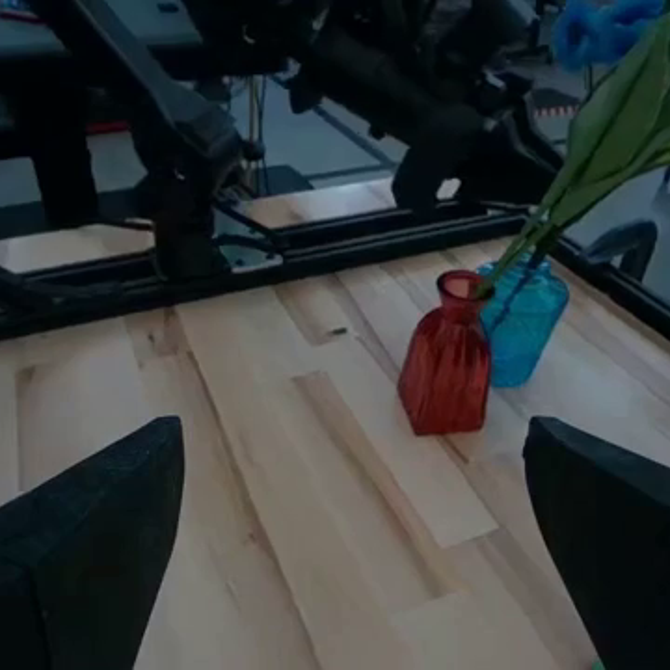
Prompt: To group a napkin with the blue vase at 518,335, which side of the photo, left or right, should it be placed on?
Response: right

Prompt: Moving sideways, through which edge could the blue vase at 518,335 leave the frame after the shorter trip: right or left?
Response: right

